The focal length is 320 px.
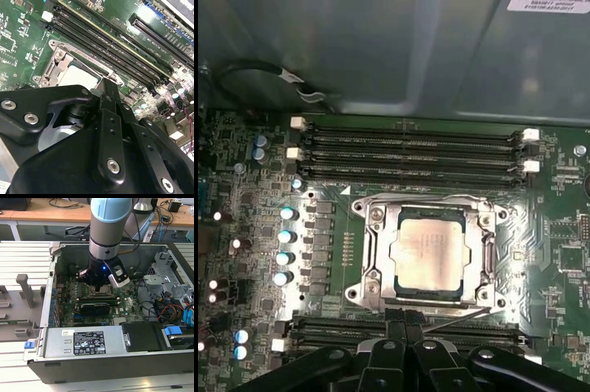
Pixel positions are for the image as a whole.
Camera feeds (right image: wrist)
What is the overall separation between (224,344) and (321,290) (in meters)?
0.07

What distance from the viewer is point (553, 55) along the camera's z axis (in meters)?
0.15

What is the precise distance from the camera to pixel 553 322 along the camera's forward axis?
20.7 centimetres

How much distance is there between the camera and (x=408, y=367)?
114 millimetres

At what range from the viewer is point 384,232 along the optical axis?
0.21 meters

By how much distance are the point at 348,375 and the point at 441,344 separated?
0.111 ft

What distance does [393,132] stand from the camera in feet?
0.72

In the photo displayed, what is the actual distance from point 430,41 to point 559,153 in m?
0.13

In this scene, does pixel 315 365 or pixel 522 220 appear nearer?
pixel 315 365

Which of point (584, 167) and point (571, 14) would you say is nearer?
point (571, 14)

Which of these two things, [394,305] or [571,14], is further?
[394,305]

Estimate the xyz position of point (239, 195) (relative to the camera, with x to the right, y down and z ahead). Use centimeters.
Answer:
(-10.5, -0.1, 21.5)

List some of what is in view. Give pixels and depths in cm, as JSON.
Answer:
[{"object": "cpu", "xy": [430, 249], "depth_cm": 20.4}]

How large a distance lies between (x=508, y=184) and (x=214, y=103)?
0.673 ft

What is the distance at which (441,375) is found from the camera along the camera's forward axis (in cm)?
9.2

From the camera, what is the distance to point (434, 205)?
0.693ft

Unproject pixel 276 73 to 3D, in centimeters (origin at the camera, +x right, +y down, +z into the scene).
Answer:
(-6.4, -6.7, 17.5)

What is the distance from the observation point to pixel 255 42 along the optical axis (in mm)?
153
